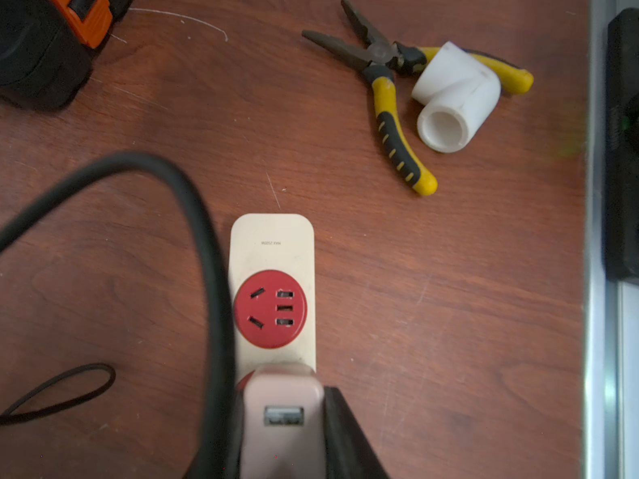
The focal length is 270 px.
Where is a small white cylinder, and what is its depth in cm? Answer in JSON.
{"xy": [457, 88], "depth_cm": 15.0}
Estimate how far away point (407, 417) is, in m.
0.149
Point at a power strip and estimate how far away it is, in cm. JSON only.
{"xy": [273, 240], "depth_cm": 14.1}
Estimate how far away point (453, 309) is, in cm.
15.9
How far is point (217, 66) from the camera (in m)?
0.184
